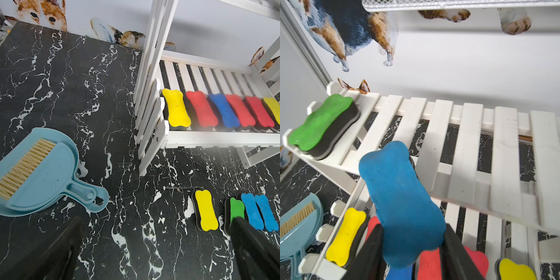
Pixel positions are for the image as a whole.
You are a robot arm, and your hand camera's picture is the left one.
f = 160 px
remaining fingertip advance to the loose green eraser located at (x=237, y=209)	16.9 centimetres
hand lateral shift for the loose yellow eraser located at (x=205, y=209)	Right by 9.6 centimetres
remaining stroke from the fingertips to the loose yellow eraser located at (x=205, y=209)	15.7 centimetres
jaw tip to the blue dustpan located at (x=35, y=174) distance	27.3 centimetres
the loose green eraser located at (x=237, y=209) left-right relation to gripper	Right
